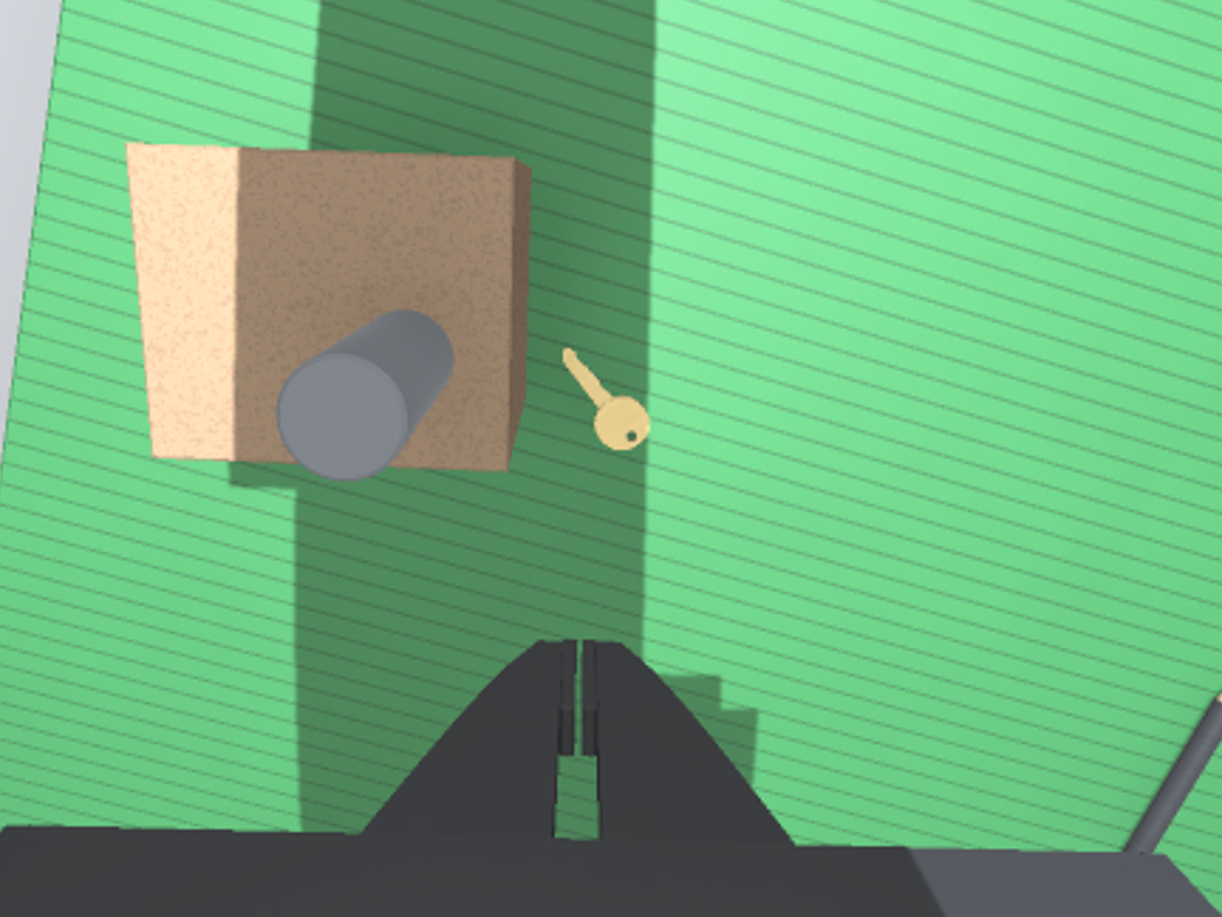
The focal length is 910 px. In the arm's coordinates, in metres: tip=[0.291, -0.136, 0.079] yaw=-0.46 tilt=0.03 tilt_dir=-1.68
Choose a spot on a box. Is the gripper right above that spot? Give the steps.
Box: at (318, 273)
Spot straight below the gripper: (576, 419)
Offset right in the image ≈ -0.064 m
Offset up in the image ≈ 0.059 m
Image right, in the arm's axes = (cos(yaw), sin(yaw)) = (cos(-0.46), sin(-0.46)) = (0.896, -0.444)
Image up, in the arm's axes = (-sin(yaw), cos(yaw)) = (0.444, 0.896)
Move = offset right · image right + offset up · image up = -0.064 · (0.896, -0.444) + 0.059 · (0.444, 0.896) = (-0.031, 0.081) m
New position = tip + move = (0.291, -0.136) + (-0.031, 0.081) = (0.260, -0.055) m
Distance to move = √((-0.031)² + 0.081²) = 0.087 m
Lined up (within 0.02 m)? 0.087 ≥ 0.02, so no
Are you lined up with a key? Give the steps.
Key: at (612, 408)
Spot straight below the gripper: (576, 419)
Offset right in the image ≈ 0.013 m
Offset up in the image ≈ 0.005 m
Image right, in the arm's axes = (cos(yaw), sin(yaw)) = (cos(-0.46), sin(-0.46)) = (0.896, -0.444)
Image up, in the arm's axes = (-sin(yaw), cos(yaw)) = (0.444, 0.896)
Move = offset right · image right + offset up · image up = 0.013 · (0.896, -0.444) + 0.005 · (0.444, 0.896) = (0.014, -0.001) m
New position = tip + move = (0.291, -0.136) + (0.014, -0.001) = (0.305, -0.137) m
Distance to move = √(0.014² + (-0.001)²) = 0.014 m
Lined up (within 0.02 m)? 0.014 < 0.02, so yes
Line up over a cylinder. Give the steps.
Cylinder: at (363, 394)
Spot straight below the gripper: (576, 419)
Offset right in the image ≈ -0.038 m
Offset up in the image ≈ 0.044 m
Image right, in the arm's axes = (cos(yaw), sin(yaw)) = (cos(-0.46), sin(-0.46)) = (0.896, -0.444)
Image up, in the arm's axes = (-sin(yaw), cos(yaw)) = (0.444, 0.896)
Move = offset right · image right + offset up · image up = -0.038 · (0.896, -0.444) + 0.044 · (0.444, 0.896) = (-0.015, 0.056) m
New position = tip + move = (0.291, -0.136) + (-0.015, 0.056) = (0.276, -0.080) m
Distance to move = √((-0.015)² + 0.056²) = 0.058 m
Lined up before moving (within 0.02 m)? 0.058 ≥ 0.02, so no
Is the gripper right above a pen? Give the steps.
Pen: at (1189, 768)
Spot straight below the gripper: (576, 419)
Offset right in the image ≈ 0.238 m
Offset up in the image ≈ -0.133 m
Image right, in the arm's axes = (cos(yaw), sin(yaw)) = (cos(-0.46), sin(-0.46)) = (0.896, -0.444)
Image up, in the arm's axes = (-sin(yaw), cos(yaw)) = (0.444, 0.896)
Move = offset right · image right + offset up · image up = 0.238 · (0.896, -0.444) + (-0.133) · (0.444, 0.896) = (0.154, -0.225) m
New position = tip + move = (0.291, -0.136) + (0.154, -0.225) = (0.445, -0.361) m
Distance to move = √(0.154² + (-0.225)²) = 0.273 m
Lined up (within 0.02 m)? 0.273 ≥ 0.02, so no
